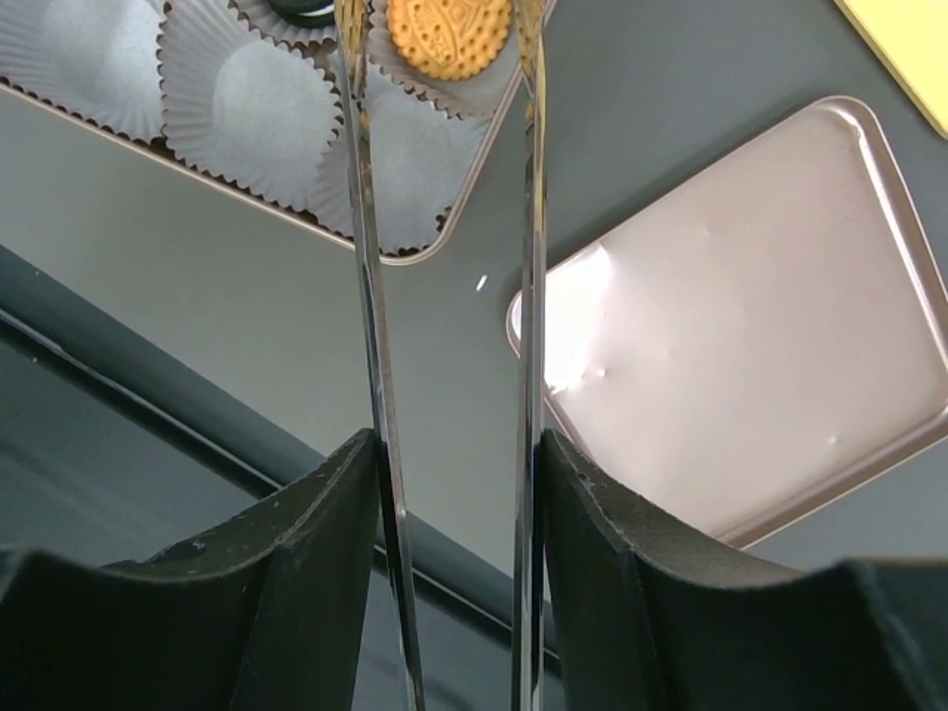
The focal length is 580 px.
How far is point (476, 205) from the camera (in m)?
0.26
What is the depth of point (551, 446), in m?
0.13
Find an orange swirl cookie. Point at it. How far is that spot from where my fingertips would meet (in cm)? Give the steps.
Where the fingertips would meet: pixel (459, 439), depth ≈ 14.9 cm
Orange swirl cookie: pixel (449, 37), depth ≈ 22.3 cm
Ahead = object depth − fingertip depth = 22.3 − 14.9 = 7.4 cm
Right of the fingertips ≈ -0.6 cm
Down from the fingertips ≈ -14.5 cm
Distance = √(ahead² + right² + down²) = √(7.4² + (-0.6)² + (-14.5)²) = 16.3 cm
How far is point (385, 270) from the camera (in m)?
0.27
